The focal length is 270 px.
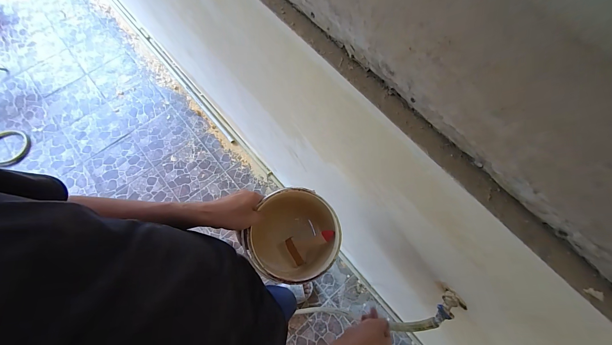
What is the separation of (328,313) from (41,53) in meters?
2.504

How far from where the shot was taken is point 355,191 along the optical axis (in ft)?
2.191

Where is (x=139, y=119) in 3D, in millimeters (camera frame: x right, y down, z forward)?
(-1050, -332, 1689)

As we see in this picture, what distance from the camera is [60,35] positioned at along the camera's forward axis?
6.348ft

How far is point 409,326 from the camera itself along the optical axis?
63.0 cm

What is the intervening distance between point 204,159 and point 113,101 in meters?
0.752

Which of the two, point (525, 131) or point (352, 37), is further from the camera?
point (352, 37)

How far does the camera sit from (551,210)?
0.999ft

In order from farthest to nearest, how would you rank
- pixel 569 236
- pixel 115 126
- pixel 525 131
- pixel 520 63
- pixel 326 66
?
1. pixel 115 126
2. pixel 326 66
3. pixel 569 236
4. pixel 525 131
5. pixel 520 63

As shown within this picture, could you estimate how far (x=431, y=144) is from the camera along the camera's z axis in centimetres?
36.5

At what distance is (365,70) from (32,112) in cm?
224.0

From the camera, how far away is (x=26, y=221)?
0.211 metres

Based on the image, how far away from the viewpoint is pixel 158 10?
1.760 meters

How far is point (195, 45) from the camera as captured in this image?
1610 millimetres

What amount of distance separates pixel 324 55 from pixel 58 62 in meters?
2.307

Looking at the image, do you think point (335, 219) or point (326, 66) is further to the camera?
point (335, 219)

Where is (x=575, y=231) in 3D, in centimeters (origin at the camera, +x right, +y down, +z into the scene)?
(29.9, 6.5, 29.8)

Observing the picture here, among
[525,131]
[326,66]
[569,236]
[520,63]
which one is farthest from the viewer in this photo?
[326,66]

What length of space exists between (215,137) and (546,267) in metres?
1.600

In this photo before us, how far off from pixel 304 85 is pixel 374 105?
0.174m

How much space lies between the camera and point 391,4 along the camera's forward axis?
11.35 inches

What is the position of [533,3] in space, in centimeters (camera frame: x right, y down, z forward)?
(17.0, -12.6, 20.0)
